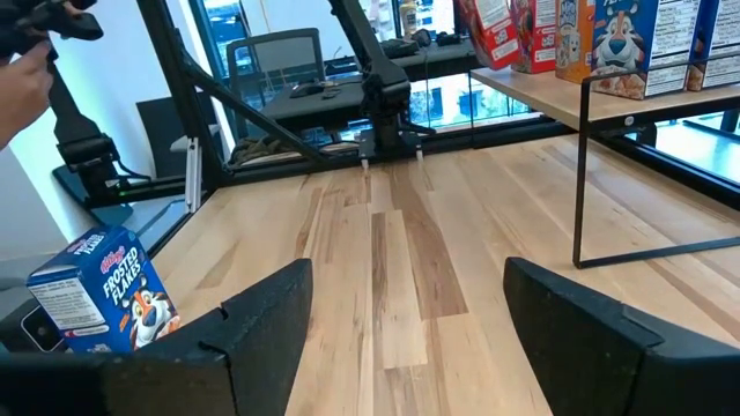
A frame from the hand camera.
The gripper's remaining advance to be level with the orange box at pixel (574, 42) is 37.0 cm.
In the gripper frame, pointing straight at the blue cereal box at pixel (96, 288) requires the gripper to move down.
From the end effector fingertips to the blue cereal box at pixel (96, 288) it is 28.2 cm.
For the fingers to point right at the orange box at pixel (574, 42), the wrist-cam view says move up.
